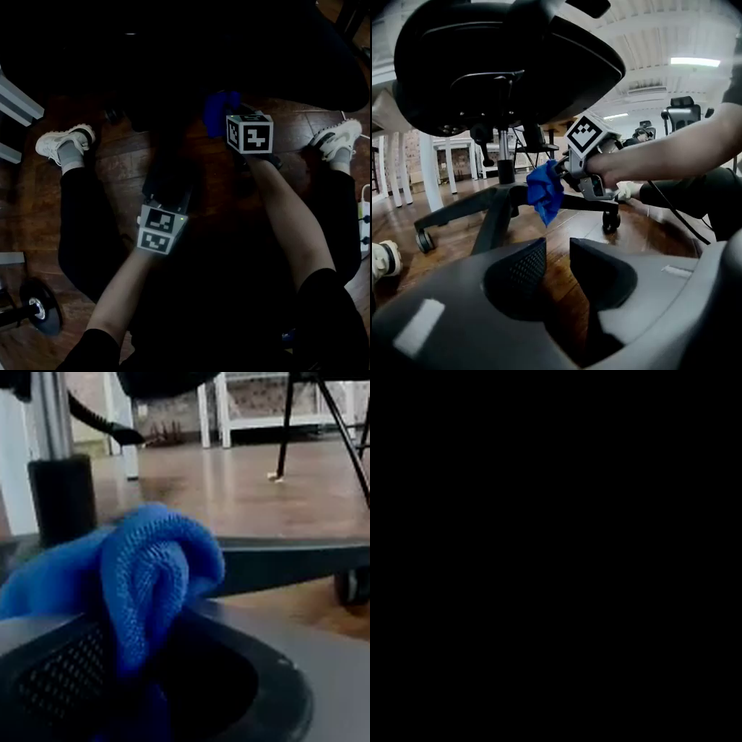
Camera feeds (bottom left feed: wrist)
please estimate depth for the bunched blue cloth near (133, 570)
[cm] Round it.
9cm

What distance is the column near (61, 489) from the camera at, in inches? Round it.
7in

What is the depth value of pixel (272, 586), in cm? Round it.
28cm

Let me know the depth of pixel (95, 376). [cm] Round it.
219cm

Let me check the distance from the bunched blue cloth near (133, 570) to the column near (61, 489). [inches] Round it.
5in

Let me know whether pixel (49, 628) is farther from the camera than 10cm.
No

